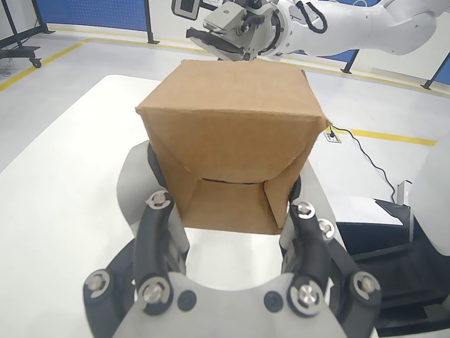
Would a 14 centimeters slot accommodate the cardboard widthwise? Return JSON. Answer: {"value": true}
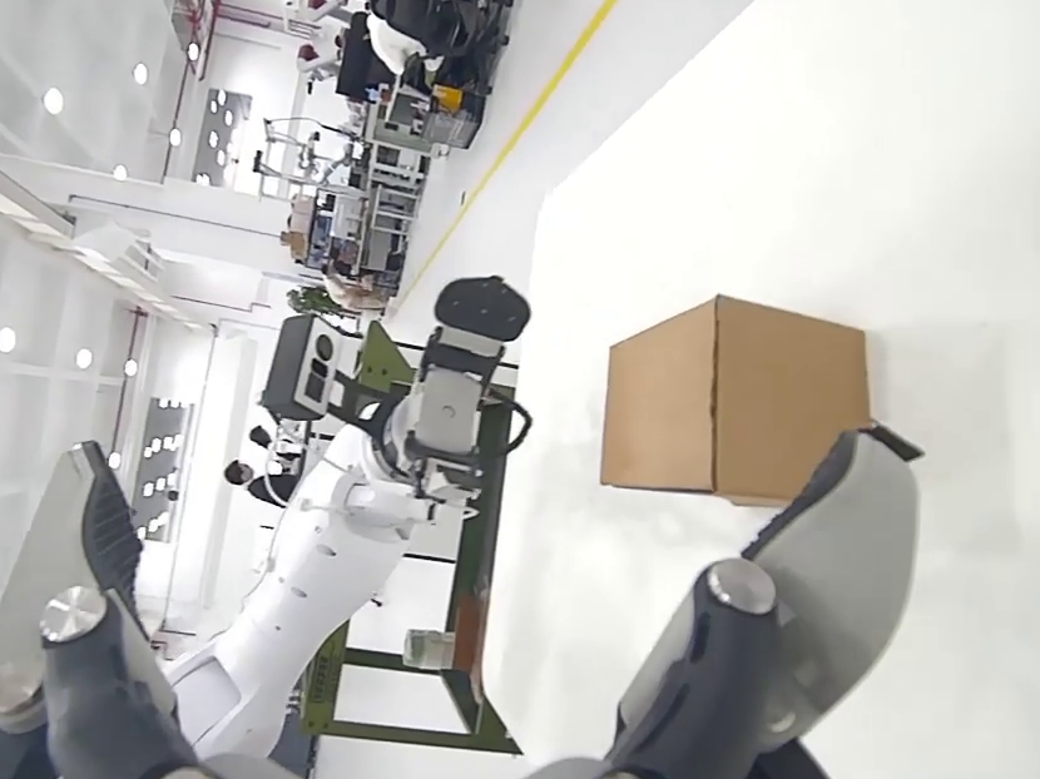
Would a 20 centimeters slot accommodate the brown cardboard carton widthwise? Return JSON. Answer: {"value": true}
